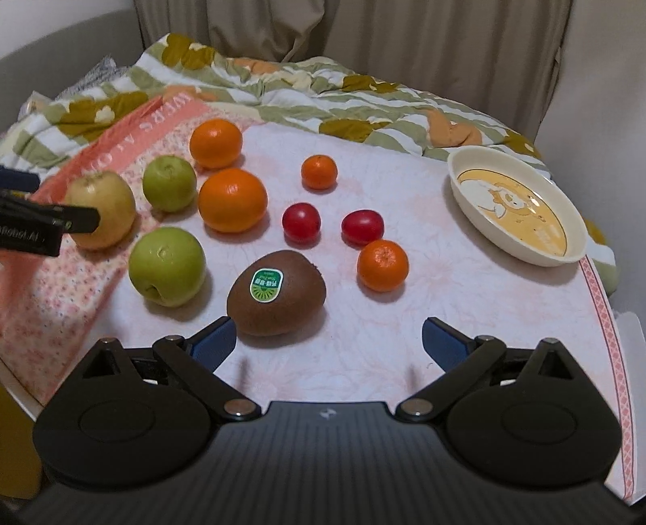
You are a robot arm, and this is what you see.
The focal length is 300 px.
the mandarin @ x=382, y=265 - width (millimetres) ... 37
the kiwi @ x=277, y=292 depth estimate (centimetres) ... 17
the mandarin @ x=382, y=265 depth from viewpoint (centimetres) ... 20
